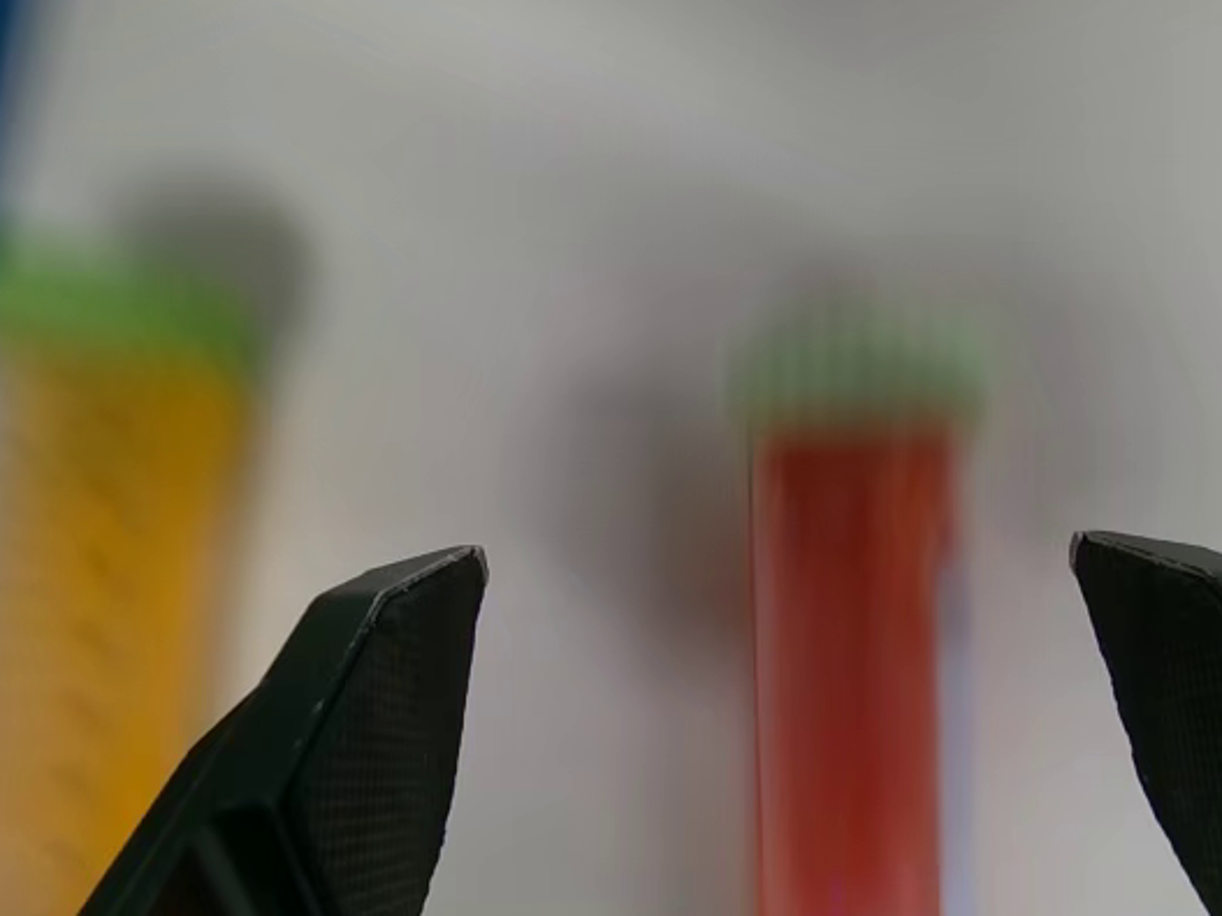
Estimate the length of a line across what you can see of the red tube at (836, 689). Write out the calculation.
Actual span ~ 2.4 cm
Edges: (754, 689), (935, 689)
Span in the image = 935 - 754 = 181 px
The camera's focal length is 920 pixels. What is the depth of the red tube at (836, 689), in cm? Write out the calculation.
Distance = focal length * actual span / span in the image = 920 * 2.4 / 181 = 12.2 cm
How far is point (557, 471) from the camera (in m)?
0.13
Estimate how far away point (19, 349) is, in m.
0.12
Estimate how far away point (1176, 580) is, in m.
0.08
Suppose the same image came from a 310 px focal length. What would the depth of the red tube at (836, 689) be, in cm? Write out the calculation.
Distance = focal length * actual span / span in the image = 310 * 2.4 / 181 = 4.1 cm
